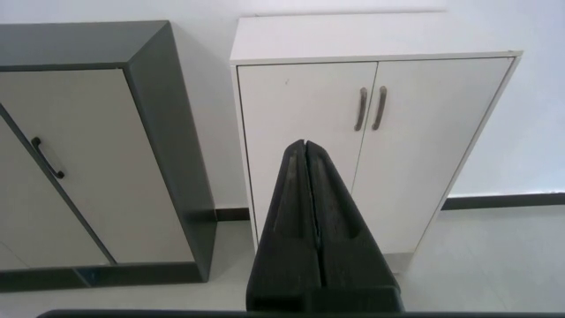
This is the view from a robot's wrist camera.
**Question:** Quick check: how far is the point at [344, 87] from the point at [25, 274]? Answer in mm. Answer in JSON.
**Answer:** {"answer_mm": 1087}

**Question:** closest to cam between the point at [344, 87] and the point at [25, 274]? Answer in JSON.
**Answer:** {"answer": "point at [344, 87]"}

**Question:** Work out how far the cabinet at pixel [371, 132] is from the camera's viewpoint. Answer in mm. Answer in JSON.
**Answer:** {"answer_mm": 583}

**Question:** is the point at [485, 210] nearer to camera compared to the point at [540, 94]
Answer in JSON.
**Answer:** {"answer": false}

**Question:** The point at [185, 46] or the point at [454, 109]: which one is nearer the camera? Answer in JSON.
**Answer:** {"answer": "point at [454, 109]"}

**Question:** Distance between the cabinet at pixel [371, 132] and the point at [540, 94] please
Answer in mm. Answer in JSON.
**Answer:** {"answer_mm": 699}

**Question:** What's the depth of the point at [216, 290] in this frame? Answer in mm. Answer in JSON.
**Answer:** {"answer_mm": 957}

